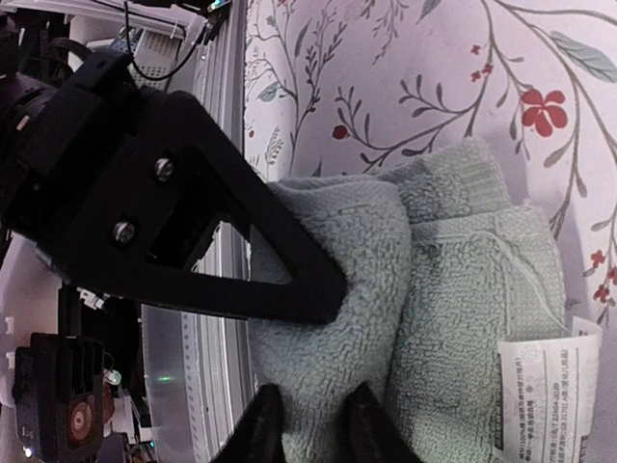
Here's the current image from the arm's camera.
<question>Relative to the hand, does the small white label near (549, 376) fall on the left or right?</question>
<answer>right</answer>
